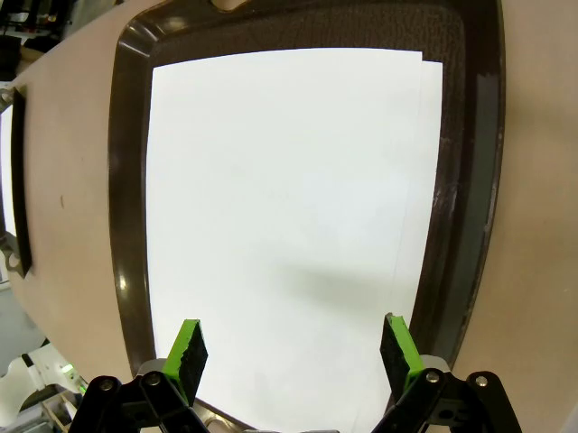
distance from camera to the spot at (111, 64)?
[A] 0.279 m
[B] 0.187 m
[A]
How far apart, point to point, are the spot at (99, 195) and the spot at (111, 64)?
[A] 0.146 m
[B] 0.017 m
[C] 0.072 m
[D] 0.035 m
[A]
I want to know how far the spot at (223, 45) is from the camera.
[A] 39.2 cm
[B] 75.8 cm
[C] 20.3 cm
[C]
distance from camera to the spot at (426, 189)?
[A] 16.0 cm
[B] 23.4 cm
[A]
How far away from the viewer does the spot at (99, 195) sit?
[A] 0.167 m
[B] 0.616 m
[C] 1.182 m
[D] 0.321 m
[D]
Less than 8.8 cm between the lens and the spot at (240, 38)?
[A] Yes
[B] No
[B]
